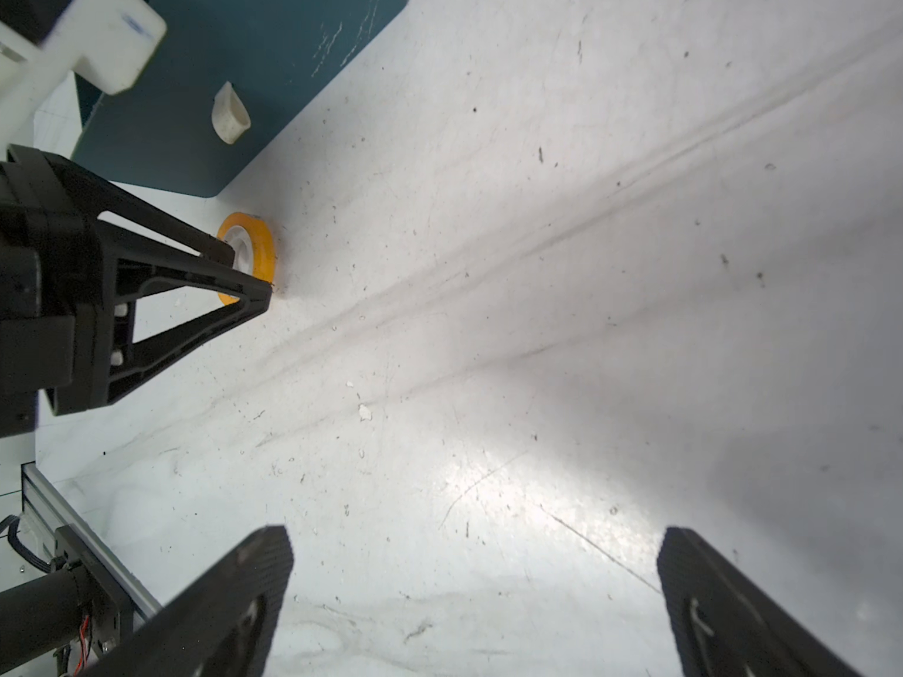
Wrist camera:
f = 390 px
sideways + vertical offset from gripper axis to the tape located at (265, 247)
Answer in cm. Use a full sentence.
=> The sideways and vertical offset from the gripper's axis to the tape located at (265, 247) is 11.7 centimeters left and 2.7 centimeters up.
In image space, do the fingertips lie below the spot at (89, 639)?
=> No.
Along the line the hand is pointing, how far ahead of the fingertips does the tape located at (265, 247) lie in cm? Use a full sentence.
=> In the gripper's forward direction, the gap from the tips to the tape located at (265, 247) measures 14.8 centimeters.
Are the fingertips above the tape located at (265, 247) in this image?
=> No.
